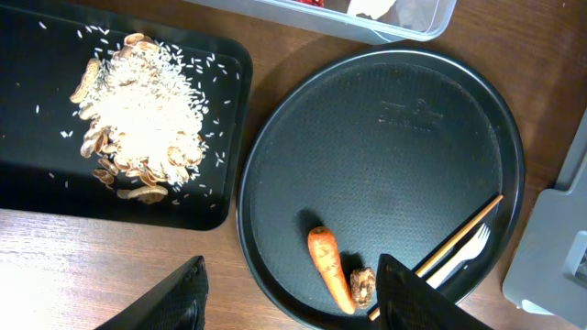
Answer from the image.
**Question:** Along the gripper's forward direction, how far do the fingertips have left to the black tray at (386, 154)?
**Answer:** 10.0 in

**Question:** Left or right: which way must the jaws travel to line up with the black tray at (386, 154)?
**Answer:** right

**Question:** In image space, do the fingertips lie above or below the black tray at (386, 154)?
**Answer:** below

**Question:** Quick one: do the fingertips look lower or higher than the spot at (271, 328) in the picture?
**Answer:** higher

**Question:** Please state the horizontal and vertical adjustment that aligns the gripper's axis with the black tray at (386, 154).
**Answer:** right 4.3 in, down 2.8 in

